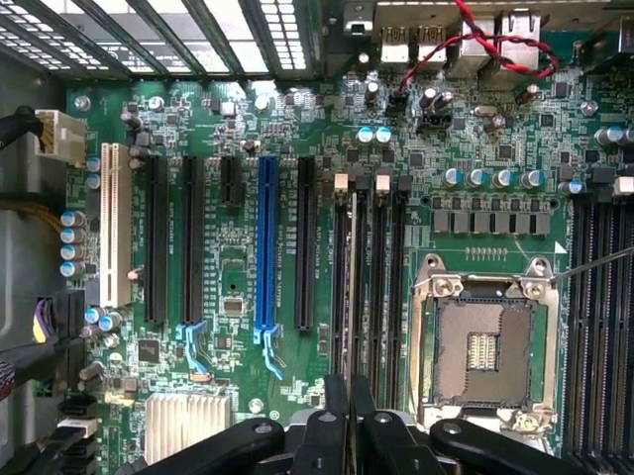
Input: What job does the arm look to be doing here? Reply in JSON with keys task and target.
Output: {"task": "handling a memory module at a motherboard slot", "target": "memory slots left of the CPU socket"}
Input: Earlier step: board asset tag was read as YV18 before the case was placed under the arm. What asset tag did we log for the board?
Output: The board's asset tag was logged as YV18.
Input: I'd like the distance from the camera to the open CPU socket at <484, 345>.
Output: 8.1 inches
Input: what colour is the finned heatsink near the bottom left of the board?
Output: Silver-white
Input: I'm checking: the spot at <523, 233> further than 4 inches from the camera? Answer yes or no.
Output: Yes
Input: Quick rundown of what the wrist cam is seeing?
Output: Top-down view into a computer case with a green motherboard. There's a row of expansion slots on the left, a metal-framed CPU socket on the right, and banks of memory slots on both sides of the socket. Black gripper fingers come in from the bottom edge, over the memory slots left of the socket.
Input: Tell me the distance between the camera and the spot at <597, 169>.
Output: 7.7 inches
